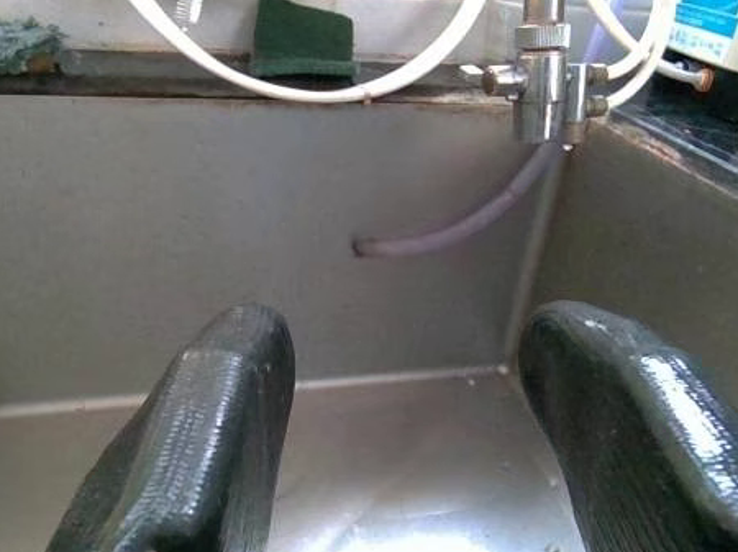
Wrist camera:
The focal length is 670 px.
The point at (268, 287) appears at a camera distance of 43.0 centimetres.
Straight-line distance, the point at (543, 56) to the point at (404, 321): 23.3 centimetres.
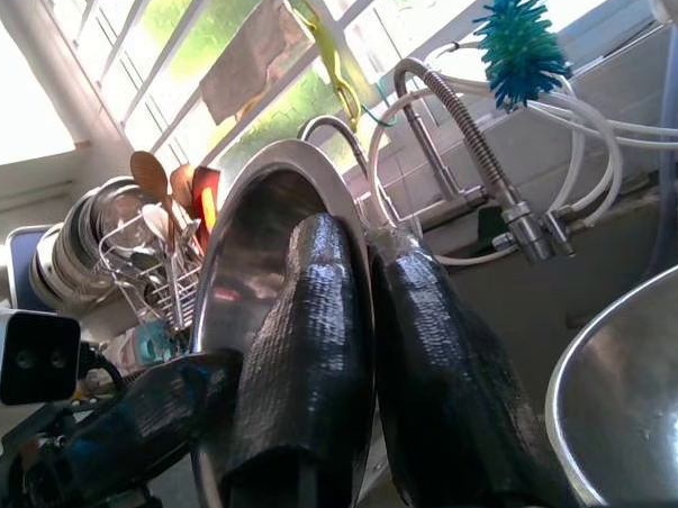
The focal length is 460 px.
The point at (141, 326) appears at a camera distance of 81.7 centimetres.
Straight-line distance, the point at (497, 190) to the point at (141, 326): 68.5 centimetres.
